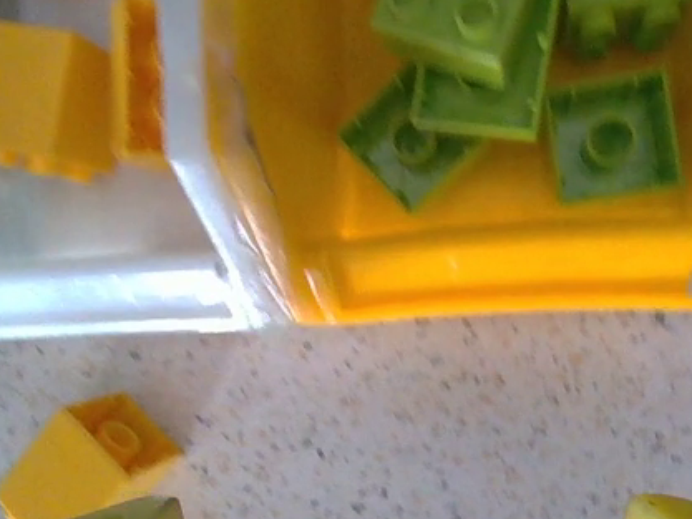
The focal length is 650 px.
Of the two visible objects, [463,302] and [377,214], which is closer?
[463,302]

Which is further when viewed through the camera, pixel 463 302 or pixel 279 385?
pixel 279 385

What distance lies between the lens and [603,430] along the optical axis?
0.614ft

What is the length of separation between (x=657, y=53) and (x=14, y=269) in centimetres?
19.2

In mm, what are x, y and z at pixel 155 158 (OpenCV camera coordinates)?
(-56, -30, 196)

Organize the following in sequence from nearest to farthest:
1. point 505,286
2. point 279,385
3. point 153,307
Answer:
point 505,286, point 153,307, point 279,385

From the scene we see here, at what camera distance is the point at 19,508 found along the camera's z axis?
0.20m

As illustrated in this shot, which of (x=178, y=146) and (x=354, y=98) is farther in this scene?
(x=354, y=98)

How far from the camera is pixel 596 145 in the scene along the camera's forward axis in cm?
17.1

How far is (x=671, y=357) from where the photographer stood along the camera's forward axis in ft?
0.60

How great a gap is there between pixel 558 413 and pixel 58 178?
0.19 m

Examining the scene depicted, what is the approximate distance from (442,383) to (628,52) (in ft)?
0.36

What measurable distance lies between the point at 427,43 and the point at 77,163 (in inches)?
4.91

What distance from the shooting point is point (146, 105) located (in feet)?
0.63

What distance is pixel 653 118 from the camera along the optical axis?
167 millimetres

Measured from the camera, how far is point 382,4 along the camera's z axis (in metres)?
0.15

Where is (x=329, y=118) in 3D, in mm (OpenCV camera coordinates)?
(-4, -40, 189)

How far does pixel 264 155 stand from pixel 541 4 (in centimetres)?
7.7

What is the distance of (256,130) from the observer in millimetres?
140

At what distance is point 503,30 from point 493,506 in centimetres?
13.8

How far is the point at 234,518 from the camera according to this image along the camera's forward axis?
217mm

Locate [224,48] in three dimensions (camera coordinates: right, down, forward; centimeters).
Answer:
(-2.5, -4.3, 13.8)

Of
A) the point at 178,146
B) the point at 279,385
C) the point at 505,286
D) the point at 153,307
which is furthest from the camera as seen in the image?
the point at 279,385
